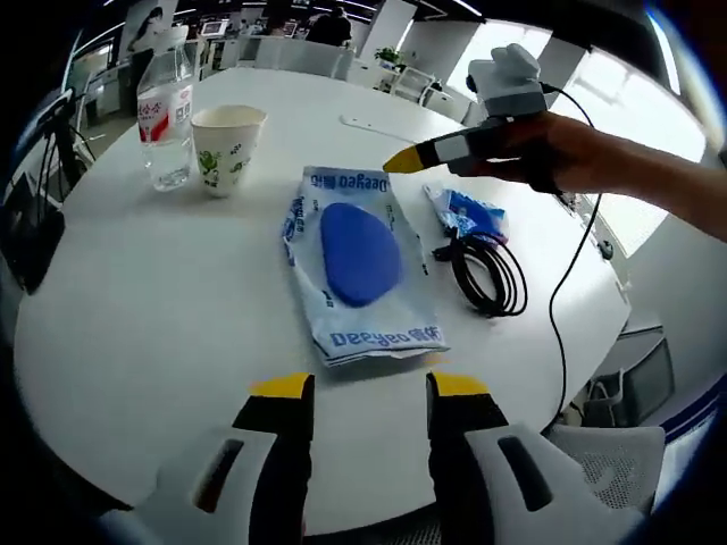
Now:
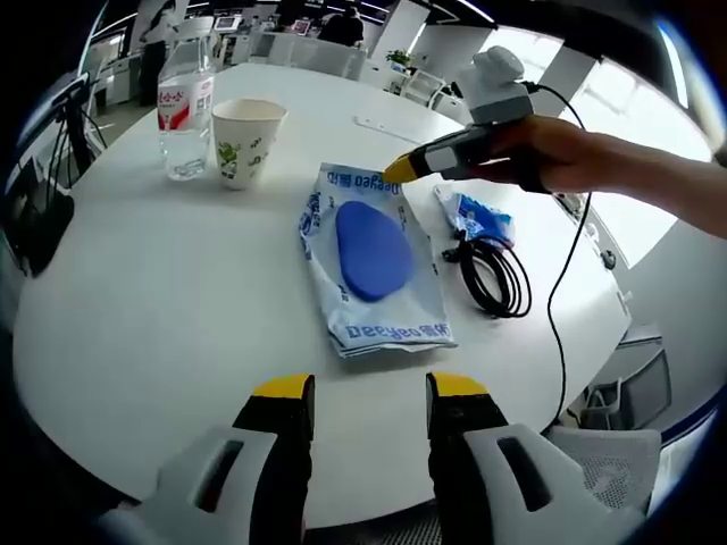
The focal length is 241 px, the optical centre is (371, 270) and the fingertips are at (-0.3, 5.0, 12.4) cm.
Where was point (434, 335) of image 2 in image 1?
[424, 339]
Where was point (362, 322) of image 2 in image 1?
[348, 328]
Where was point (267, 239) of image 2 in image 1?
[250, 245]
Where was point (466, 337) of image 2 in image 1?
[459, 339]
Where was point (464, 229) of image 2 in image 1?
[455, 226]
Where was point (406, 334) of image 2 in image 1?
[394, 340]
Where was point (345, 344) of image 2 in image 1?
[330, 353]
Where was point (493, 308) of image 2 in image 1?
[487, 307]
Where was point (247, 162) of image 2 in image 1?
[228, 170]
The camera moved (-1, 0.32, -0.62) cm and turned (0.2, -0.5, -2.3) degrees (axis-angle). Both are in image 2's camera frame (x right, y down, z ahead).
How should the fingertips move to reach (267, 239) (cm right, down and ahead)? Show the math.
In image 1: (250, 245)
Lens distortion: too large to triangulate
Estimated depth: about 19.0 cm
Right of the camera: about -8.8 cm
Down from the camera: about -2.6 cm
From the fingertips = (right, down, depth) - fingertips = (-8.8, -2.6, 19.0) - (-0.3, 5.0, 12.4) = (-8.5, -7.6, 6.6) cm
Between the fingers? no
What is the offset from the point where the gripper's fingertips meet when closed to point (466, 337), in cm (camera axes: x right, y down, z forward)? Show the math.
In image 1: (459, 339)
Lens distortion: small
Corrected for the turn = (459, 339) rotated by (-0.2, 0.5, 2.3) degrees = (459, 344)
Disparity in x = 459 - 466 = -7 px, too small to triangulate
Estimated depth: about 20.9 cm
Right of the camera: about 9.0 cm
Down from the camera: about 6.4 cm
From the fingertips = (right, down, depth) - fingertips = (9.0, 6.4, 20.9) - (-0.3, 5.0, 12.4) = (9.3, 1.4, 8.5) cm
Between the fingers? no
